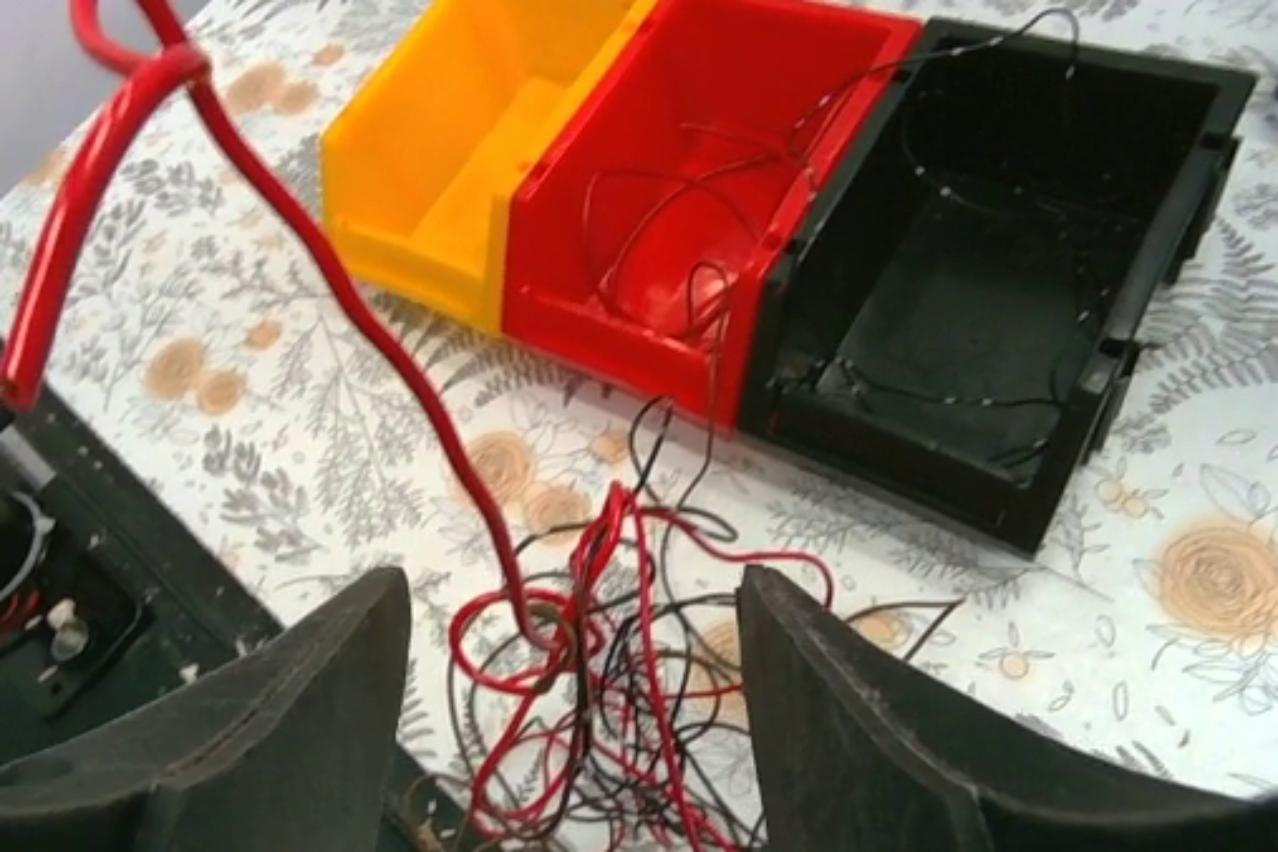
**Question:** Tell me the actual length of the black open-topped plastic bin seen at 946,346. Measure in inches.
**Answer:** ~7.1 in

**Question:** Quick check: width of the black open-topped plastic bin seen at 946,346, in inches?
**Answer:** ~4.7 in

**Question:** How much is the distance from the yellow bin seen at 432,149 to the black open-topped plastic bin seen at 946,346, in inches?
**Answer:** ~11.1 in

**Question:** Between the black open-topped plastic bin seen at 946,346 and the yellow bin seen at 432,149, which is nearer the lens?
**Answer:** The black open-topped plastic bin

